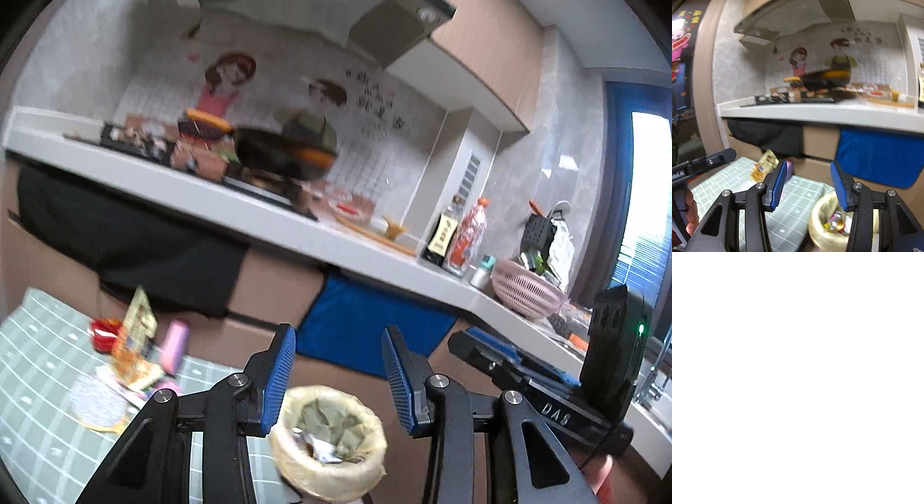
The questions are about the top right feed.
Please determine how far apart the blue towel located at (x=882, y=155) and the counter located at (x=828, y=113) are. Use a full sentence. A string stretched from the blue towel located at (x=882, y=155) to the counter located at (x=828, y=113) would measure 23.9 cm.
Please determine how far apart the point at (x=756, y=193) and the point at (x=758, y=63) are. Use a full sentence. A string stretched from the point at (x=756, y=193) to the point at (x=758, y=63) would measure 137.0 cm.
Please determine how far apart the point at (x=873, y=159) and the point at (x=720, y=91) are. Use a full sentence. A string stretched from the point at (x=873, y=159) to the point at (x=720, y=91) would measure 114.1 cm.
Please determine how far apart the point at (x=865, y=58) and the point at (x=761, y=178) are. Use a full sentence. A string stretched from the point at (x=865, y=58) to the point at (x=761, y=178) would measure 102.4 cm.
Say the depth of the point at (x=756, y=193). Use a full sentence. The point at (x=756, y=193) sits 6.9 cm from the camera.
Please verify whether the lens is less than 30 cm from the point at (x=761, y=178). no
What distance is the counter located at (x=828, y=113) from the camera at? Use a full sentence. Judging by eye, the counter located at (x=828, y=113) is 37.8 cm from the camera.
